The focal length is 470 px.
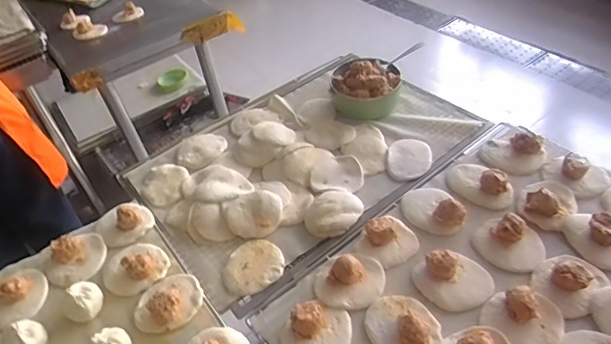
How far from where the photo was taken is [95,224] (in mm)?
790

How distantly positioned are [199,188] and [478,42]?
2288 mm

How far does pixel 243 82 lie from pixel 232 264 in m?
1.742

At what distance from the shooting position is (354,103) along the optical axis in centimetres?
93.8

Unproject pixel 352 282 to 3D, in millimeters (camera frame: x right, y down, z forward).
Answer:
(65, 151, 647)

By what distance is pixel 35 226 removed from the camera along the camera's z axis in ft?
4.436

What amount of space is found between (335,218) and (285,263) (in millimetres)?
105

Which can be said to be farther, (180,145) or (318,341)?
(180,145)

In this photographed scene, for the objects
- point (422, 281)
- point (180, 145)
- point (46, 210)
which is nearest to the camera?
point (422, 281)

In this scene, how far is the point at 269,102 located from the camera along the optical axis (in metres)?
1.009

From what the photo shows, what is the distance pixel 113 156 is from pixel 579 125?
2.141 meters

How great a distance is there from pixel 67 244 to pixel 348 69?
24.03 inches

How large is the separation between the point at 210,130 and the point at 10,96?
1.782ft

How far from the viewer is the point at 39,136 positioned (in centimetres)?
119.6

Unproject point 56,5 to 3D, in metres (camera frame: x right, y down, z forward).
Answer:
(-0.888, -0.592, 1.655)

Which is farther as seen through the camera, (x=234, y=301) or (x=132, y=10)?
(x=132, y=10)

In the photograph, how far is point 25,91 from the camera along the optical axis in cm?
142.7

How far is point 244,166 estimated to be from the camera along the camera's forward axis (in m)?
0.882

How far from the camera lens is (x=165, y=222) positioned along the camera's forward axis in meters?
0.801

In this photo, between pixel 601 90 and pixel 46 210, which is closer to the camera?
pixel 46 210

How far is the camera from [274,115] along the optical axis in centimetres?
96.1

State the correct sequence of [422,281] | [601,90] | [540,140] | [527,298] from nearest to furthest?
1. [527,298]
2. [422,281]
3. [540,140]
4. [601,90]

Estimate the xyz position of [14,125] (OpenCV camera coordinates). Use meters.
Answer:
(-0.695, -0.111, 1.118)
